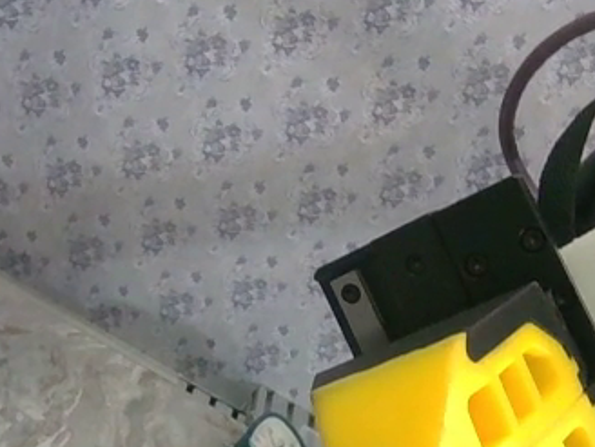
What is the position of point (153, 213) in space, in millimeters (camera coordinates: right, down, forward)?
(-153, -10, 760)

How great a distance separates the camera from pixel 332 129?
71.0cm

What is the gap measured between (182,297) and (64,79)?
0.262m

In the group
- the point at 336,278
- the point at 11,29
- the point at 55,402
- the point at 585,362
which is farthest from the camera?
the point at 11,29

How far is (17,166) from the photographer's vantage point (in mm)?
748

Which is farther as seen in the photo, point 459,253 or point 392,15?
point 392,15

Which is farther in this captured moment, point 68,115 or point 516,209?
point 68,115

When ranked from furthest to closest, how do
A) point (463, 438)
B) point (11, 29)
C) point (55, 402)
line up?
point (11, 29), point (55, 402), point (463, 438)

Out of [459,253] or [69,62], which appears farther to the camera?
[69,62]

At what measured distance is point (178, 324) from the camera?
815 millimetres

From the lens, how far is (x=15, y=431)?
58.6cm

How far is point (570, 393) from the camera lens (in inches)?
5.85

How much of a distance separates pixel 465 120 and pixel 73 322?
44.4cm

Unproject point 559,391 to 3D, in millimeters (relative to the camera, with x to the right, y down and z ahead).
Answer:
(55, 35, 146)

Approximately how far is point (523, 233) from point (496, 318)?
1.64 inches

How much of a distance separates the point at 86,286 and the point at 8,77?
0.239 m

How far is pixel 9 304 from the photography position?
0.698m

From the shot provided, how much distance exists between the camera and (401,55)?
676 mm

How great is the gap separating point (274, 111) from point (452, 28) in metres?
0.183

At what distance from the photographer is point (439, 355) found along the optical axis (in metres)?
0.130

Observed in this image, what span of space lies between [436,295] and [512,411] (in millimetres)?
59

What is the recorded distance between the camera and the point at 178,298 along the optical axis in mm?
801

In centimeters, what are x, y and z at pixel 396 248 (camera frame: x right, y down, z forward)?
(2.7, 0.7, 19.5)
